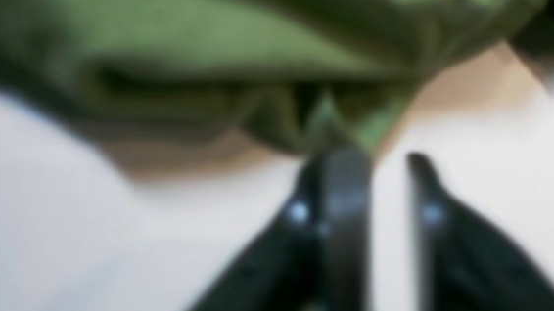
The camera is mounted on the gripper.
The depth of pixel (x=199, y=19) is 14.5 centimeters.
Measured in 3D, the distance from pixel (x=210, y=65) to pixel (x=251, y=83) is 1.6 centimeters.
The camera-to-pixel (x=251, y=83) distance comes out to 15.7 centimeters.
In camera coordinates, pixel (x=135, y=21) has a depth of 14.3 centimeters.
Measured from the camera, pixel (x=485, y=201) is 17.4 centimeters away.
